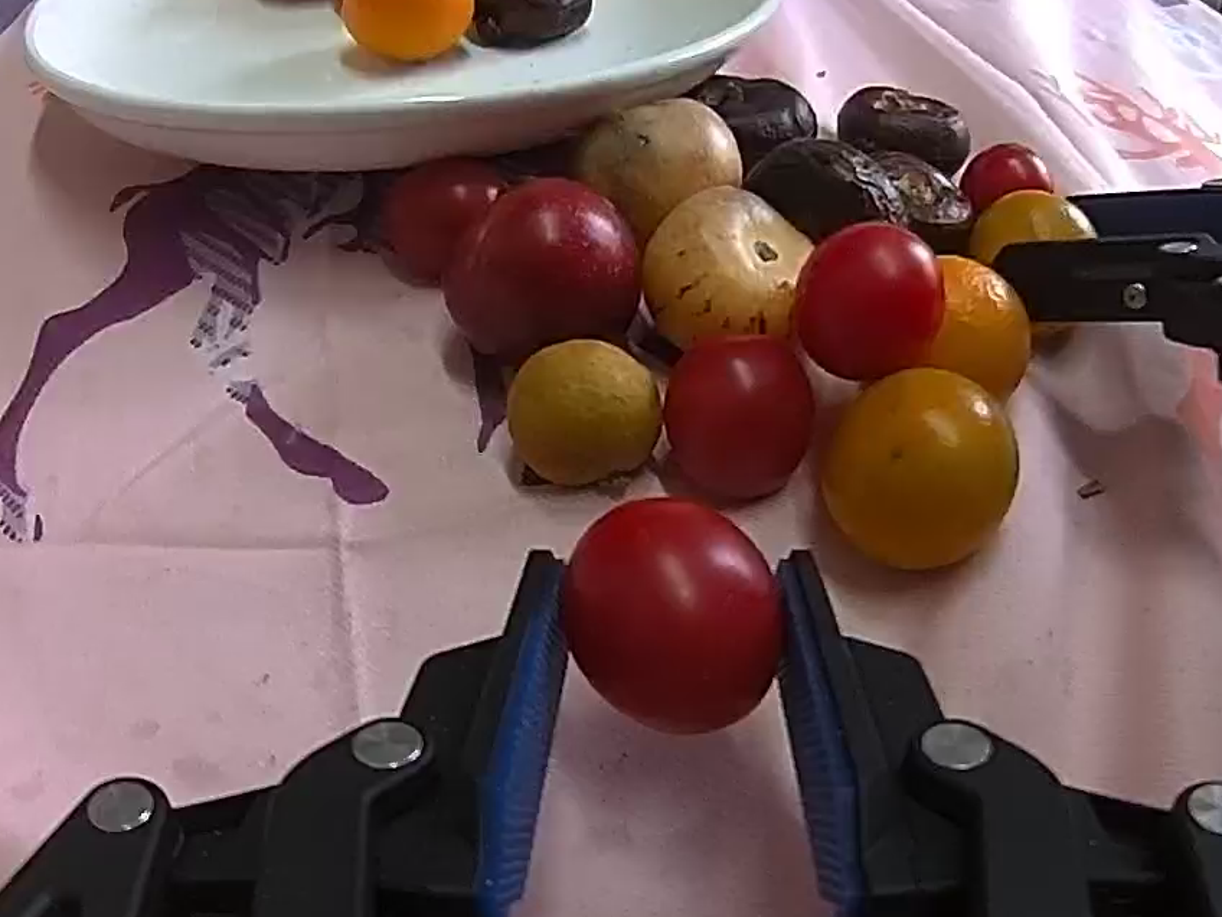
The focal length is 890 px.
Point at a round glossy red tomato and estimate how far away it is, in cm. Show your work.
Location: (739, 404)
Endpoints: (740, 336), (740, 499)
Span in pixels = 499 - 336 = 163 px
True span ~ 3.0 cm
Depth = focal length * true span / span in pixels = 890 * 3.0 / 163 = 16.4 cm
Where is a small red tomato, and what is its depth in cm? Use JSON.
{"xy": [667, 599], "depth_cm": 10.4}
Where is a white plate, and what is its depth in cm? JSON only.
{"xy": [188, 59], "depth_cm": 25.2}
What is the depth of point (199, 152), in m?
0.19
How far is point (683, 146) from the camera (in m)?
0.20
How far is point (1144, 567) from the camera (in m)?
0.16
